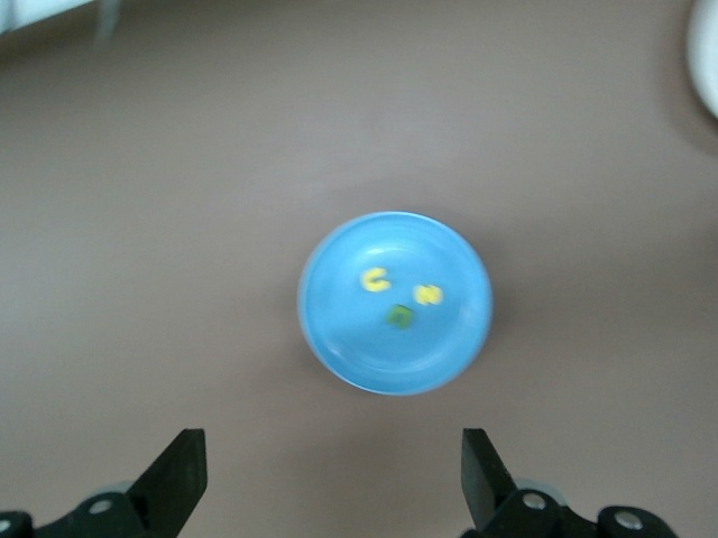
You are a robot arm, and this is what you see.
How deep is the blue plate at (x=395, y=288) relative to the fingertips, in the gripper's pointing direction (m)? 0.310 m.
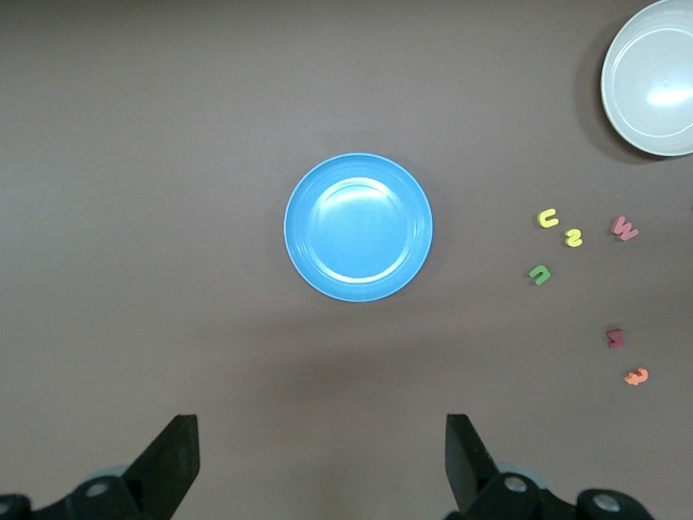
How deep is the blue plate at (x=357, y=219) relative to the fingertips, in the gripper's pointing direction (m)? 0.420 m.
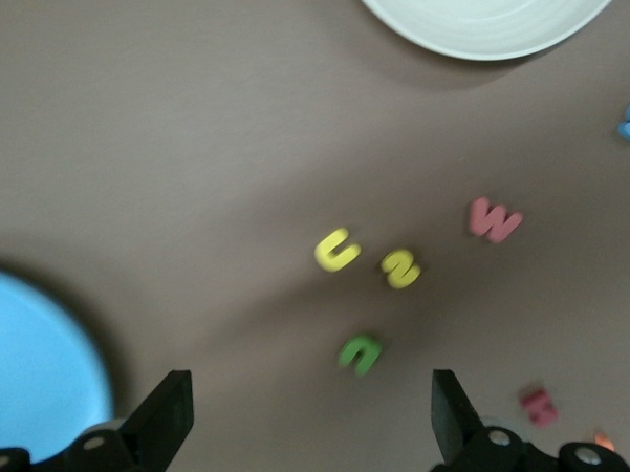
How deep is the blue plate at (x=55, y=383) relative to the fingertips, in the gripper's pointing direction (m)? 0.104 m.
